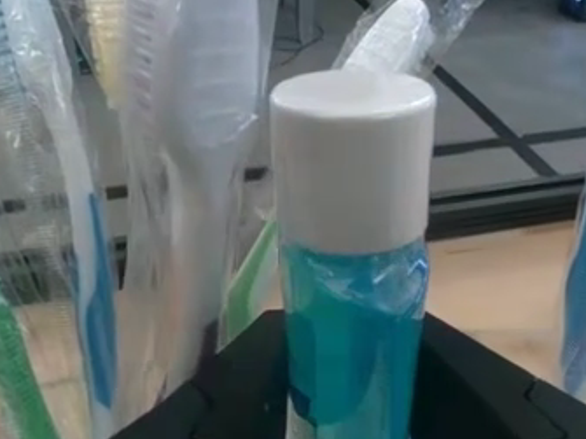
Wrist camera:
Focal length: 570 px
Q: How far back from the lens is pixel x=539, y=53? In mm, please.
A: 2842
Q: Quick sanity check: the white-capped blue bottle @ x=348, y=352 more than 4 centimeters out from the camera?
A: yes
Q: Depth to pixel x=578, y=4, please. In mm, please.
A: 3157
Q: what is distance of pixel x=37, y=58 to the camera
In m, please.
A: 0.116
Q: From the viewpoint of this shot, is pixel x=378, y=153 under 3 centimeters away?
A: no
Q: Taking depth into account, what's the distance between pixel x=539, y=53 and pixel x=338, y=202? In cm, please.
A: 314.4
